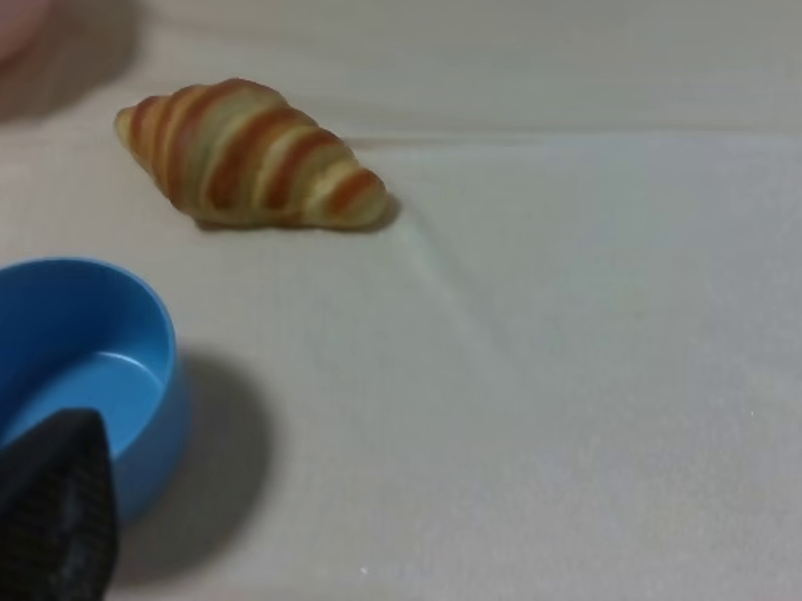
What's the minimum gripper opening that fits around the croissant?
My estimate is 2.9 inches.
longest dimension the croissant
I'd guess 4.5 inches.
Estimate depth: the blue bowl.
It's 17.1 inches away.
